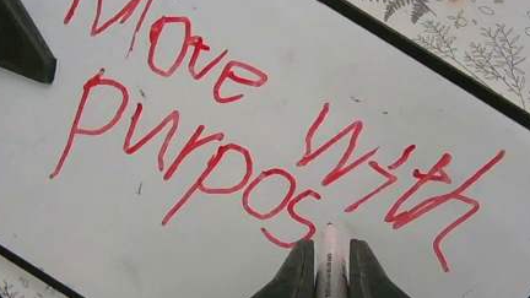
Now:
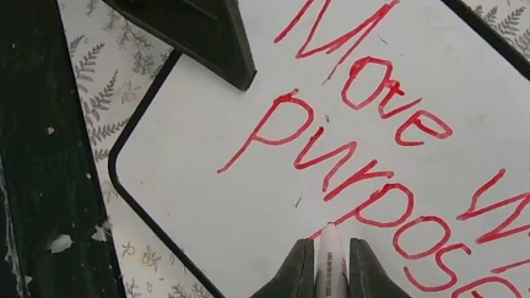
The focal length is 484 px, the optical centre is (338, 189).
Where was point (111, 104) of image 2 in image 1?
out of view
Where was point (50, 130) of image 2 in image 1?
out of view
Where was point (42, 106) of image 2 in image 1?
out of view
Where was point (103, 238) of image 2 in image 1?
out of view
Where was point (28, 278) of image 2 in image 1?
out of view
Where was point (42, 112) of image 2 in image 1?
out of view
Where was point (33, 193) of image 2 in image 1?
out of view
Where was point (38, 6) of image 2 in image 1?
out of view
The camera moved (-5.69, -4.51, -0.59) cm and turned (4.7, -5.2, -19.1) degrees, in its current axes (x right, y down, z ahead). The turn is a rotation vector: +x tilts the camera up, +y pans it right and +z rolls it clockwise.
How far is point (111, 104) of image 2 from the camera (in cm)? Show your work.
In image 1: out of view, so can't triangulate
Estimated depth ≈ 36.5 cm
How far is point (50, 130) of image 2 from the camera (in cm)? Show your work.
In image 1: out of view, so can't triangulate
Estimated depth ≈ 36.6 cm
